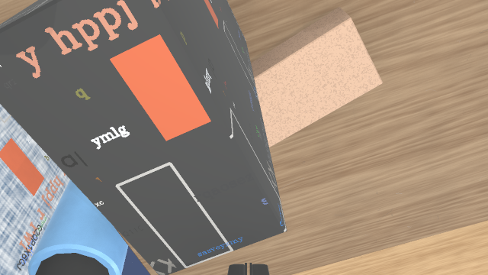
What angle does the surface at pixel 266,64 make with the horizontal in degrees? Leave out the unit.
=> 90
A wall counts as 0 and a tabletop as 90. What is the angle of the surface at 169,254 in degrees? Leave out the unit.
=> 90
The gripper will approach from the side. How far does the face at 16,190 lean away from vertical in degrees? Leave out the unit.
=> 0
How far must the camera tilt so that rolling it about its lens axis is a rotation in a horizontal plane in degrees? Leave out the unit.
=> 33
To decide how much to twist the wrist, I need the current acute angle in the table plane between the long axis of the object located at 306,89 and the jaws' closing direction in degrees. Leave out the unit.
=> 32
